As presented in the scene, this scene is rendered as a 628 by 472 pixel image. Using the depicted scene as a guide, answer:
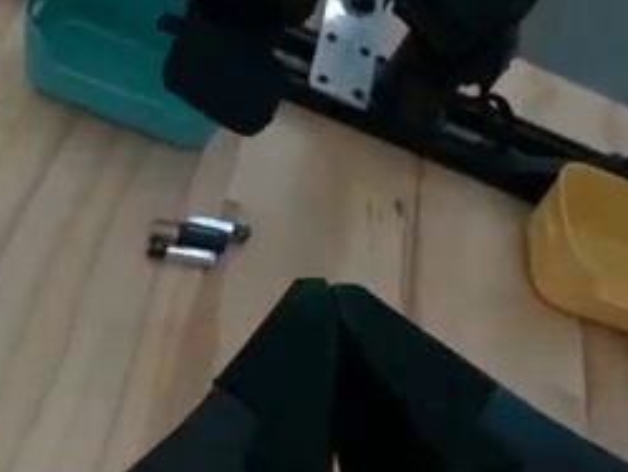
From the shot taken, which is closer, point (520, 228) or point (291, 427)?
point (291, 427)

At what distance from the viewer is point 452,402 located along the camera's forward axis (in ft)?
0.24

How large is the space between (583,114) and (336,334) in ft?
2.48

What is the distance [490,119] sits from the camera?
687mm

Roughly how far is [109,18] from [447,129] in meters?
0.28

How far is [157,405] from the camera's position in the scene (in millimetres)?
452

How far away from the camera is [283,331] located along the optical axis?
88mm

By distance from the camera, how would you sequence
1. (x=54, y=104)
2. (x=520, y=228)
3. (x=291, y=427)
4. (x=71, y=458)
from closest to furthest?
(x=291, y=427)
(x=71, y=458)
(x=54, y=104)
(x=520, y=228)

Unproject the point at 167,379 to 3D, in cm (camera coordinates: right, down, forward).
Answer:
(-8.3, 8.1, 46.3)

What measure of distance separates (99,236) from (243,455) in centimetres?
45.3

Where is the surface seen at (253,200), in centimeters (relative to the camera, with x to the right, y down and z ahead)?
(-4.3, -2.5, 56.4)

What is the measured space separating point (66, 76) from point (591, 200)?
0.41 m

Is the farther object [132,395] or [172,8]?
[172,8]

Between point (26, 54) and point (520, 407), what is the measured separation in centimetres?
51.0

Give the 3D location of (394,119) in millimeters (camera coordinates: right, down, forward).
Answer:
(63, -92, 647)

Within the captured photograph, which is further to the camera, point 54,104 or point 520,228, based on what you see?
point 520,228

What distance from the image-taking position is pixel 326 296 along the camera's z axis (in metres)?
0.10

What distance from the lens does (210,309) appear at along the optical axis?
50.0 centimetres

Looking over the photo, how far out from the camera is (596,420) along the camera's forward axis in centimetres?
57.7

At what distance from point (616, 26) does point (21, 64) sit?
2347mm

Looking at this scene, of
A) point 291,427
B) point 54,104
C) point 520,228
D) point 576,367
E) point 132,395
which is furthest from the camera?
point 520,228

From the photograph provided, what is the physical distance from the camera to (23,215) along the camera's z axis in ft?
1.58

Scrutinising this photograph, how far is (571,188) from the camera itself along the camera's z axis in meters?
0.64
